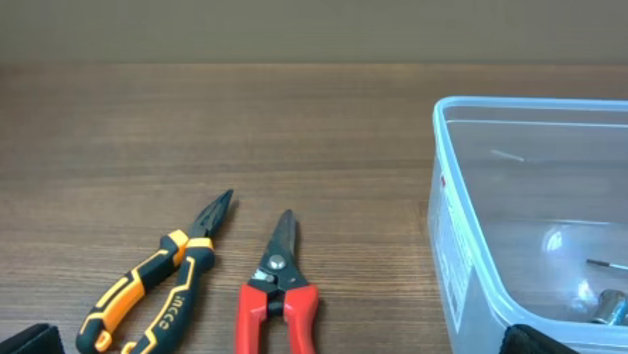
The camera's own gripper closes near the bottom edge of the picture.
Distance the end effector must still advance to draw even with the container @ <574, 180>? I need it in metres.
Roughly 0.222 m.
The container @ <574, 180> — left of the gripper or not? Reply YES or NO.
NO.
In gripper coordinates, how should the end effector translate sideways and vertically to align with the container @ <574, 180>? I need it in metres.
0.205 m to the right, 0.068 m down.
